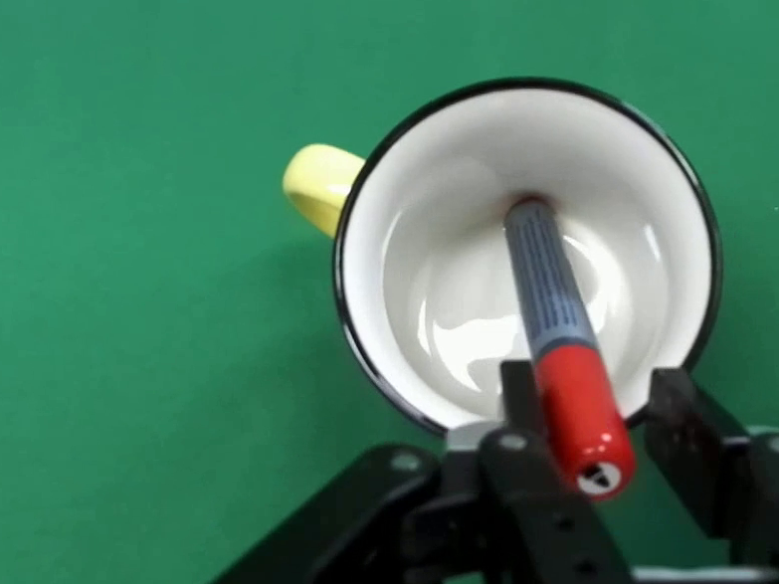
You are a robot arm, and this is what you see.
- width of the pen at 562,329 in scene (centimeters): 1.6
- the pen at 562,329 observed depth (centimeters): 17.1
